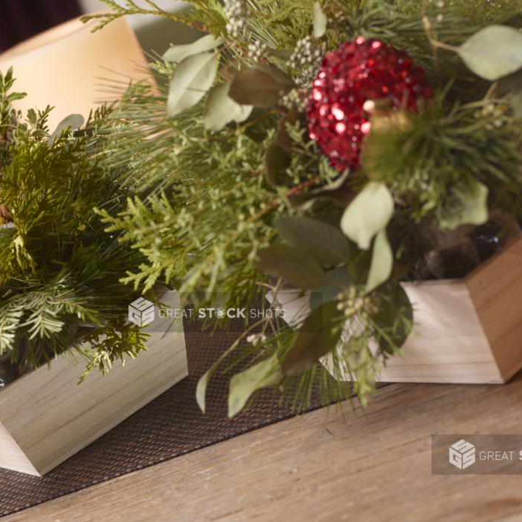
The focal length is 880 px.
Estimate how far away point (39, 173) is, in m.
0.672
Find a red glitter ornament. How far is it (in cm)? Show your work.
Position in the image: (354, 90)
Opposite edges: (317, 144), (400, 50)
Size in the image = √((400 - 317)² + (144 - 50)²) = 125 px
True size ≈ 7.4 cm
Distance from the camera = focal length · true size / size in the image = 880 · 7.4 / 125 = 52.1 cm
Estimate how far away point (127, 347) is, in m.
0.668
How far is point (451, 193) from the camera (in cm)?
50.2
